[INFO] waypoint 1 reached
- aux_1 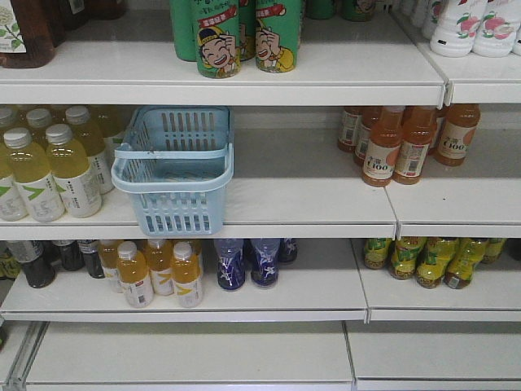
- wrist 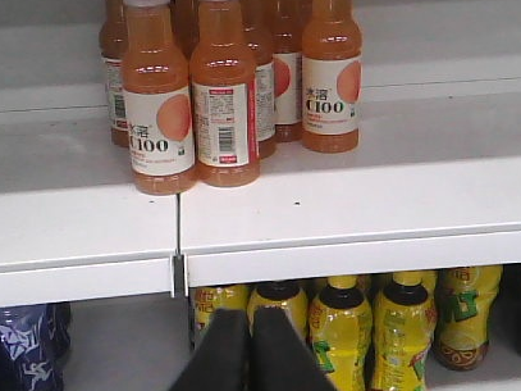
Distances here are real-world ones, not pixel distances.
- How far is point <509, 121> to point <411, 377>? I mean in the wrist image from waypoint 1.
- Around 0.328 meters
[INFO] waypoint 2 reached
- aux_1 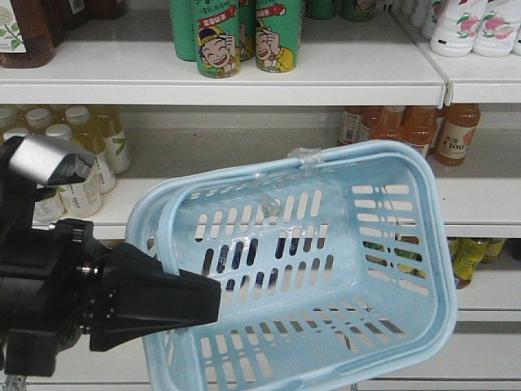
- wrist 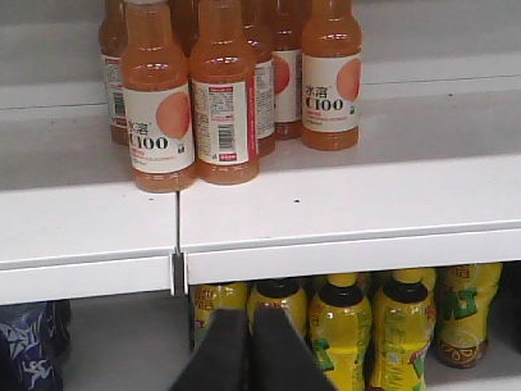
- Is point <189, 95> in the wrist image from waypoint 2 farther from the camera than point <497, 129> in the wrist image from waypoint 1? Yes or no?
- No
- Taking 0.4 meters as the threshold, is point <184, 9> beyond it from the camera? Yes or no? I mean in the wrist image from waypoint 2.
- Yes
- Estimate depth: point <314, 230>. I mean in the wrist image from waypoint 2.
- Around 0.547 meters
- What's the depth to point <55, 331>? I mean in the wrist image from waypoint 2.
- Around 0.791 meters
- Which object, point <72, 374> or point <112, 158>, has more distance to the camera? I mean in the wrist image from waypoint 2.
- Point <72, 374>
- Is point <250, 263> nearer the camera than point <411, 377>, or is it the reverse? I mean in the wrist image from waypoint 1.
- Point <250, 263>
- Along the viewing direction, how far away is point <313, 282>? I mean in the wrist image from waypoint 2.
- Around 0.700 meters
